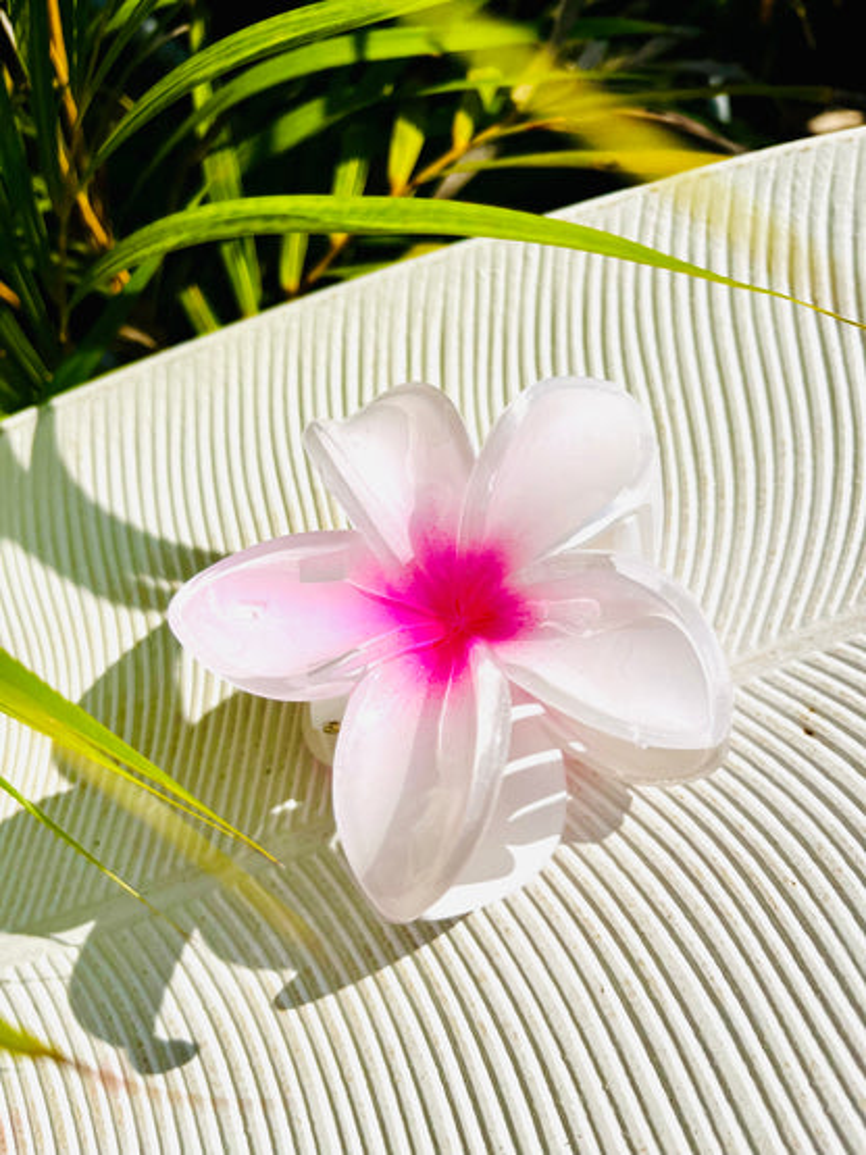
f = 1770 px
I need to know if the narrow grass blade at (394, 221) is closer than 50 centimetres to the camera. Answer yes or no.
yes
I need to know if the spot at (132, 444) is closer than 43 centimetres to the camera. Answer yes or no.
yes
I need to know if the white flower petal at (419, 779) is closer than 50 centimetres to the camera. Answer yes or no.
yes
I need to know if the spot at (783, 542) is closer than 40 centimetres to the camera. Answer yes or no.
yes
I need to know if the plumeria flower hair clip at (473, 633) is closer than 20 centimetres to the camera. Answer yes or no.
no
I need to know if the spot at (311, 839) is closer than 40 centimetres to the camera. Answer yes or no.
yes
